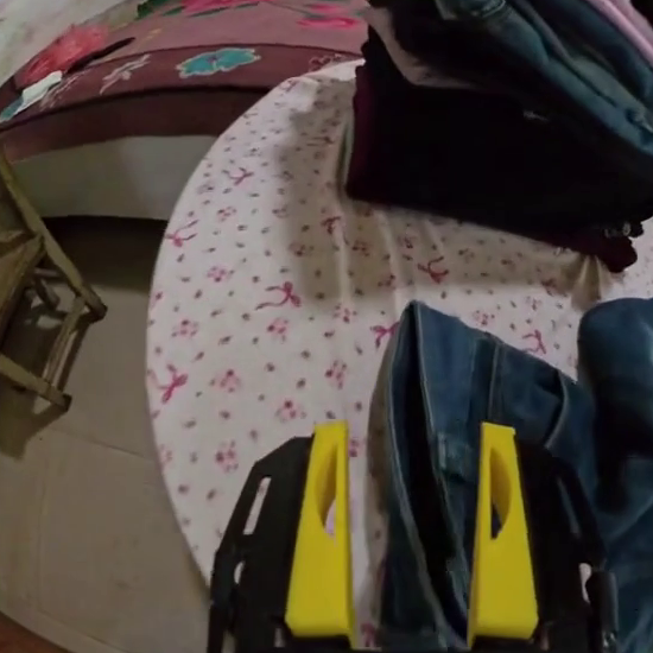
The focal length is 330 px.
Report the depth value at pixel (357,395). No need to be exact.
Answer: About 24 centimeters
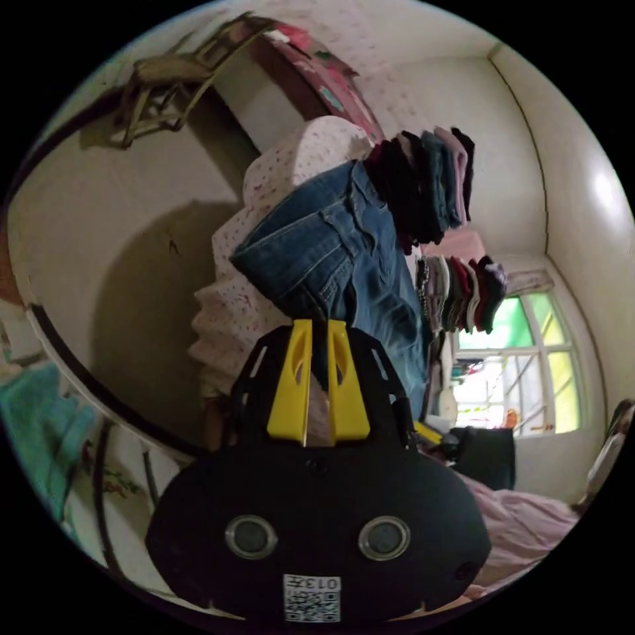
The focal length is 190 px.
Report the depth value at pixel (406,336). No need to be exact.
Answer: About 42 centimeters
